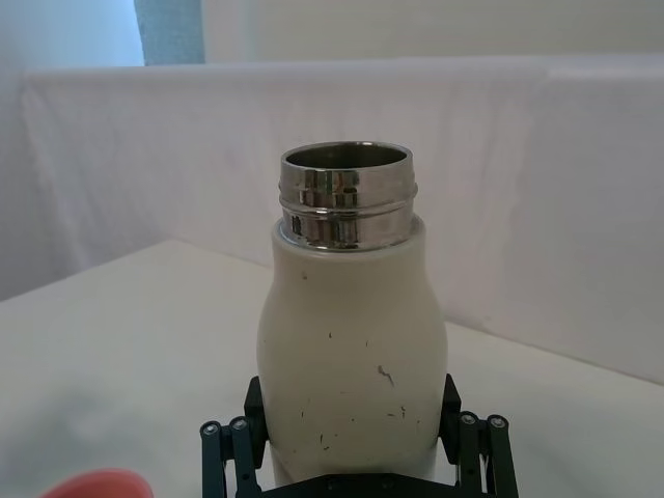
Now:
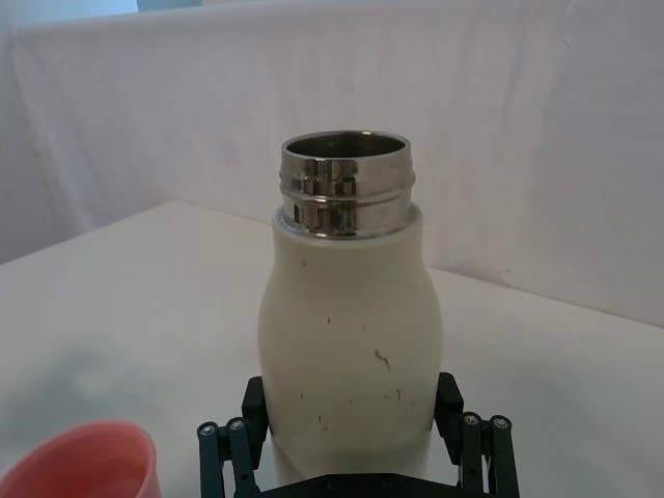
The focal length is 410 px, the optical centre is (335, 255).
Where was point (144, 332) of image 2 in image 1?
[139, 373]
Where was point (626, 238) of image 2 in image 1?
[597, 288]
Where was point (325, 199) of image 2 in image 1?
moved
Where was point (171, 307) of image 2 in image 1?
[166, 348]
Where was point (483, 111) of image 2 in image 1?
[464, 168]
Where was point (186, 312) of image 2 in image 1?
[180, 354]
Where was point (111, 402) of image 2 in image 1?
[105, 445]
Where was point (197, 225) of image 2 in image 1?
[193, 264]
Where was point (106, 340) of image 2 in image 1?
[101, 382]
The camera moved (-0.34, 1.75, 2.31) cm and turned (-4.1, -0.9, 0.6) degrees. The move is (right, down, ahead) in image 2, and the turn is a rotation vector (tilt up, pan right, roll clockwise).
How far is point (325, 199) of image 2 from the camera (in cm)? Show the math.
Same point in image 1: it moved, so can't triangulate
Depth by eye ~ 11.7 cm
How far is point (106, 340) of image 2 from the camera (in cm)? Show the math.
Same point in image 1: (101, 382)
Lens distortion: small
Without the rotation = (101, 382) rotated by (4.1, 0.9, -0.6) degrees = (115, 352)
Shift in y = 352 - 340 = 12 px
Pixels from centre = 352 - 255 = 97 px
Depth = (focal length * move down - pixels from centre * move ahead) / shift = (410 * 1.75 - 97 * 2.31) / 12 = (717.5 - 224.07) / 12 = 493.43 / 12 = 41.1 cm
